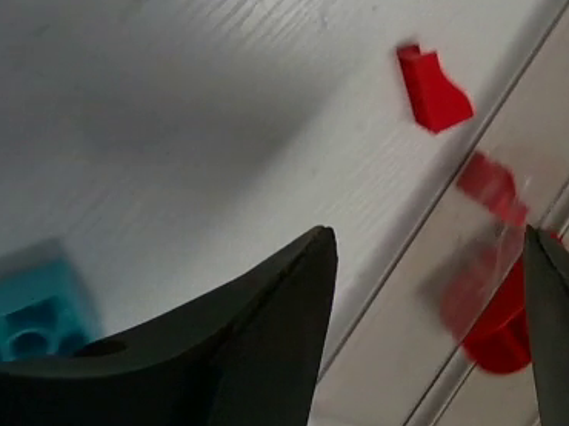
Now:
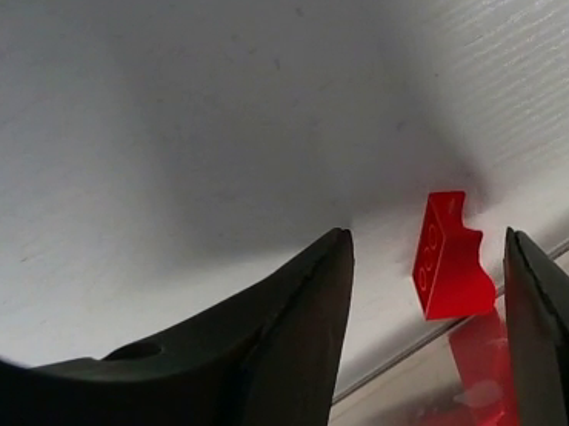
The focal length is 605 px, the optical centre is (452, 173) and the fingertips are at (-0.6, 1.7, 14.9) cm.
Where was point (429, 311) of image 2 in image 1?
[432, 129]
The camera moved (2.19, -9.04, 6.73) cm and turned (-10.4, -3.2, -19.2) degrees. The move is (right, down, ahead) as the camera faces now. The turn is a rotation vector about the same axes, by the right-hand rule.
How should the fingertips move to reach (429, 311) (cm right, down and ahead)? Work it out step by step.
Match in image 1: (432, 129)
Lens distortion: small
Corrected for the turn = (432, 129) rotated by (10.4, 3.2, 19.2) degrees = (500, 19)
Disparity in y = 19 − 311 = -292 px
Pixels from centre = 19 − 173 = -154 px
Depth = (focal length × move down − pixels from centre × move ahead) / disparity = (605 × (-9.04) − (-154) × 6.73) / (-292) = (-5469.2 − (-1036.42)) / (-292) = -4432.78 / (-292) = 15.2 cm
Right of the camera = (x − centre x) × depth / focal length = (429 − 452) × 15.2 / 605 = -0.6 cm
Down from the camera = (y − centre y) × depth / focal length = (311 − 173) × 15.2 / 605 = 3.5 cm
Offset = (right, down, depth) − fingertips = (-0.6, 3.5, 15.2) − (-0.6, 1.7, 14.9) = (0.0, 1.8, 0.3) cm
Would closing now pinch that exact spot? maybe
